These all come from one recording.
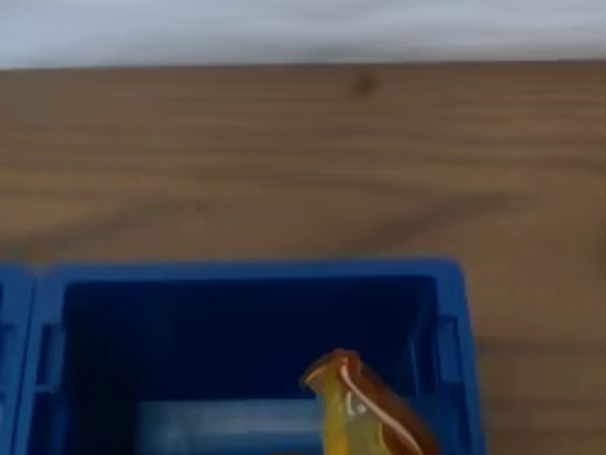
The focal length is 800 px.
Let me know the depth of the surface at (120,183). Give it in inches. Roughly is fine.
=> 12 inches
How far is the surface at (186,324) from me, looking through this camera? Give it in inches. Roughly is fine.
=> 8 inches
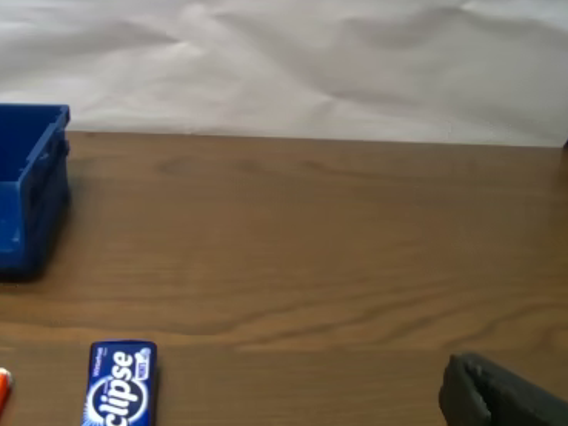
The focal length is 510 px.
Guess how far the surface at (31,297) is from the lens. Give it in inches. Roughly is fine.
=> 13 inches
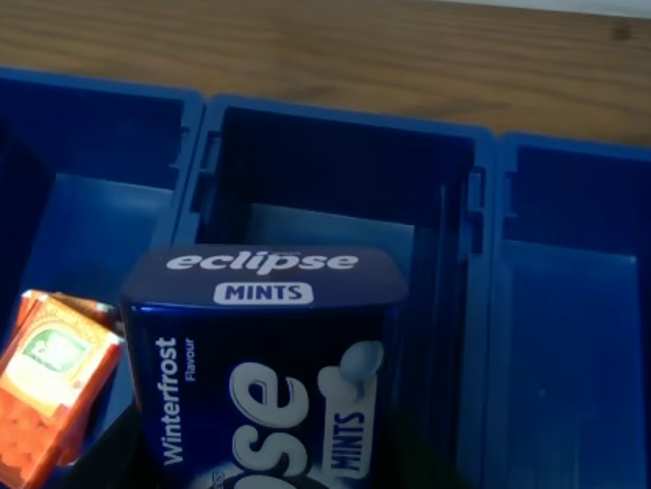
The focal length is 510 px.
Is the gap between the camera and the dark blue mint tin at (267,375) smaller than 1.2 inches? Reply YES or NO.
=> NO
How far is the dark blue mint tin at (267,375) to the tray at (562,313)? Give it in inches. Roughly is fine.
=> 8 inches
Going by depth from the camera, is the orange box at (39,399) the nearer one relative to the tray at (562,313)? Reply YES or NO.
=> YES
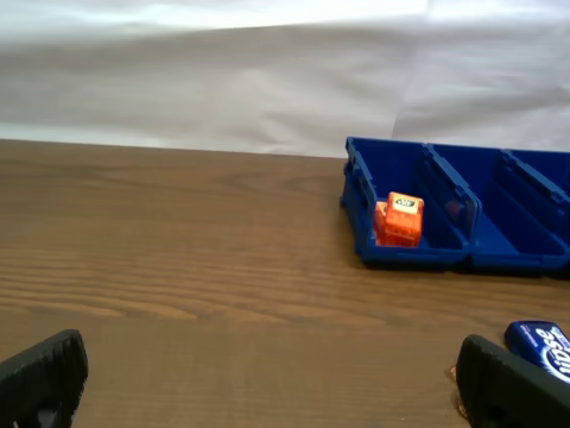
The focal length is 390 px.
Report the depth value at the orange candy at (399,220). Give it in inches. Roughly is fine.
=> 16 inches
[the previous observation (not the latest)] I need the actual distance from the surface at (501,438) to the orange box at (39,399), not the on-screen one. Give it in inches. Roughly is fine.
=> 6 inches
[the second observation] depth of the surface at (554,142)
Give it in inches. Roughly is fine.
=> 29 inches
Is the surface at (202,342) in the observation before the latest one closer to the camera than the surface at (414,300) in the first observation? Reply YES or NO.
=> YES
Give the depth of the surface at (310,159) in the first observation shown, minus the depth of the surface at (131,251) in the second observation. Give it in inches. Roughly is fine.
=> -4 inches
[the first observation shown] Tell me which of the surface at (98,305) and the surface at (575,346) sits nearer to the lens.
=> The surface at (98,305)
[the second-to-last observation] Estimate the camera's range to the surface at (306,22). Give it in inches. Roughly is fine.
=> 11 inches
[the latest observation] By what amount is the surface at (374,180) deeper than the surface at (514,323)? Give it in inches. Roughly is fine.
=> 7 inches
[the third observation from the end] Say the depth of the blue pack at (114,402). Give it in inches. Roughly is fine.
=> 10 inches
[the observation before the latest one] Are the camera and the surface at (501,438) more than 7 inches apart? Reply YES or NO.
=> NO
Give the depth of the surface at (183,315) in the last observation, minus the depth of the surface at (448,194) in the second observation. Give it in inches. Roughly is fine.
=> -10 inches
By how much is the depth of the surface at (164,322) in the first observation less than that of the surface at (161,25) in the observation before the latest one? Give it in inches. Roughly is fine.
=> 3 inches
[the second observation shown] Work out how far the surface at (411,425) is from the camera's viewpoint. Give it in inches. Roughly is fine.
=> 12 inches
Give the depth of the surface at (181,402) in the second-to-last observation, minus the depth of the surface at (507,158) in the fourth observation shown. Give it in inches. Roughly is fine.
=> -16 inches
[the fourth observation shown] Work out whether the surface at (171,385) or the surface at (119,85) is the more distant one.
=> The surface at (119,85)
